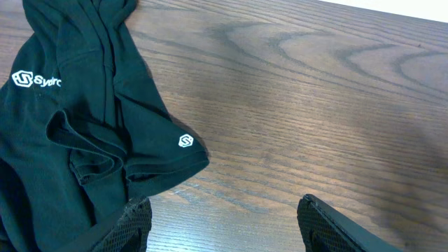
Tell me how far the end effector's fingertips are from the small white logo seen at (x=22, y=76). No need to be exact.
About 13 in.
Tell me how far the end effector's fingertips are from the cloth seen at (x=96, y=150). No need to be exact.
About 8 in.
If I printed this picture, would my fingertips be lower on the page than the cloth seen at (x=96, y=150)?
Yes.
